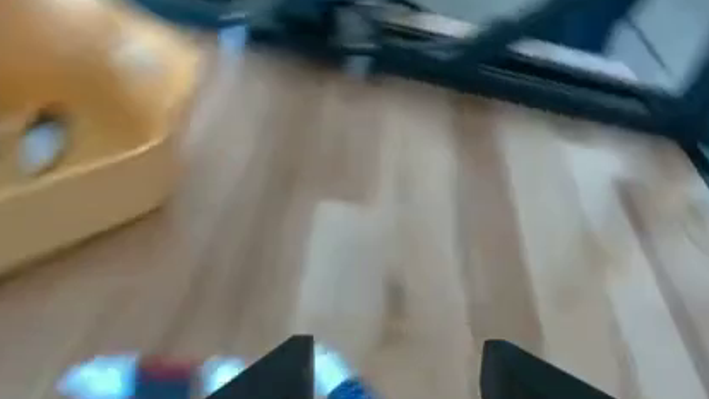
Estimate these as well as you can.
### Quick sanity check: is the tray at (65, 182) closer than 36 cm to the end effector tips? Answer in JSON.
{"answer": true}

